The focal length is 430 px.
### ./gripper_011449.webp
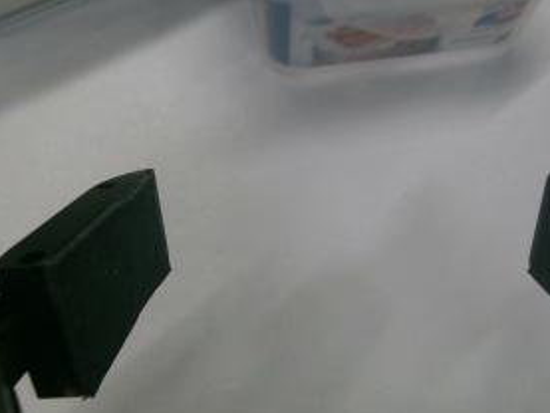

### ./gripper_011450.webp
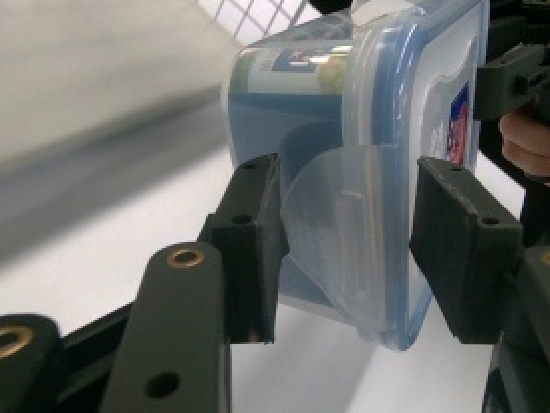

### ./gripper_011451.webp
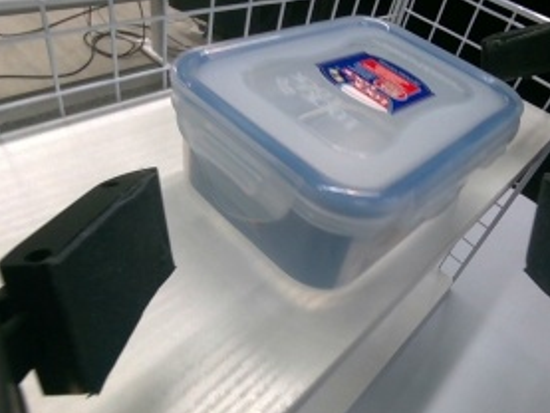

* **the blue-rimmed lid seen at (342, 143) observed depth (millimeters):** 130
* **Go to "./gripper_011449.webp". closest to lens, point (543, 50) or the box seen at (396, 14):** box seen at (396, 14)
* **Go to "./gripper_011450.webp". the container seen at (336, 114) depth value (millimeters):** 108
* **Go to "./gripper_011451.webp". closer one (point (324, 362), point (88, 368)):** point (88, 368)
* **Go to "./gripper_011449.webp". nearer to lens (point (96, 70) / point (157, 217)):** point (157, 217)
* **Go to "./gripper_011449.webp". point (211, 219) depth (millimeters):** 145
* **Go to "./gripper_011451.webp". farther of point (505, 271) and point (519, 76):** point (505, 271)
